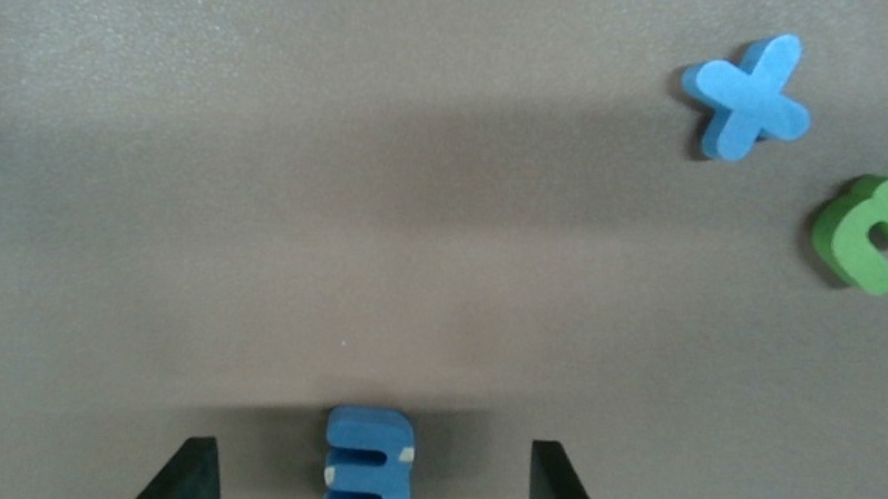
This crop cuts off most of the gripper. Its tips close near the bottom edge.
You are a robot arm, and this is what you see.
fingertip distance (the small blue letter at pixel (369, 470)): 3 millimeters
